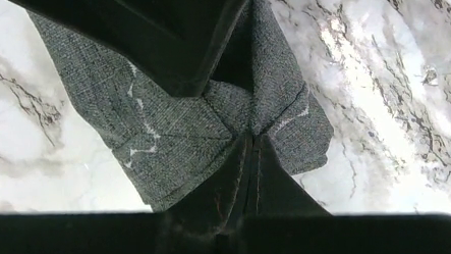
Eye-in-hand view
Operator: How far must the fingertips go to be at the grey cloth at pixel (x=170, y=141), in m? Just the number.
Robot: 0.033
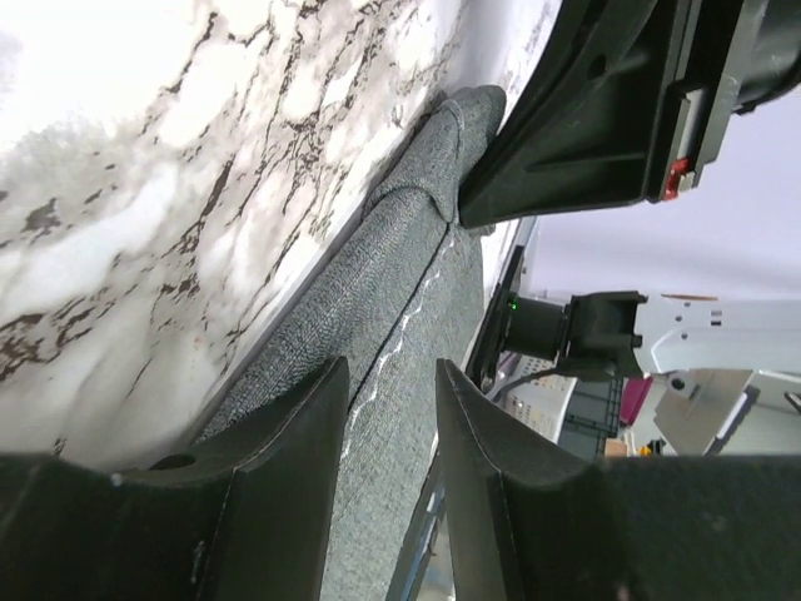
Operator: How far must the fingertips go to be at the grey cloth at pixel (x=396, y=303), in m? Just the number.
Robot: 0.035
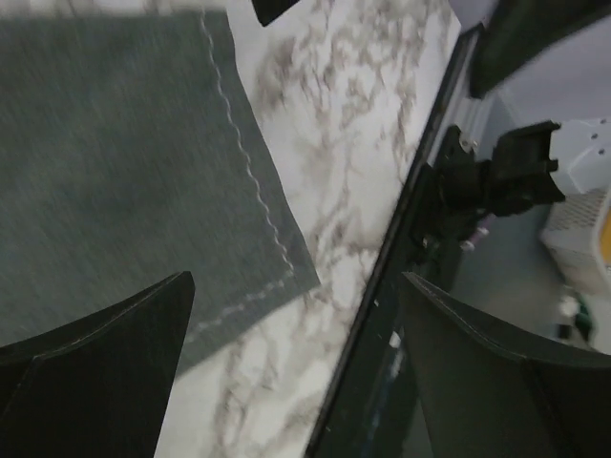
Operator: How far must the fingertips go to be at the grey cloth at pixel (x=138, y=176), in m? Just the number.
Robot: 0.172
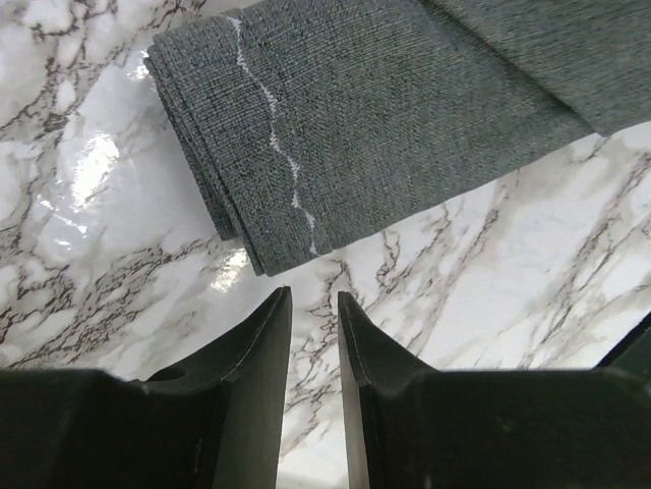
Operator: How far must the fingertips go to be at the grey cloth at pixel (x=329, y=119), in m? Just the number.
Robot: 0.064
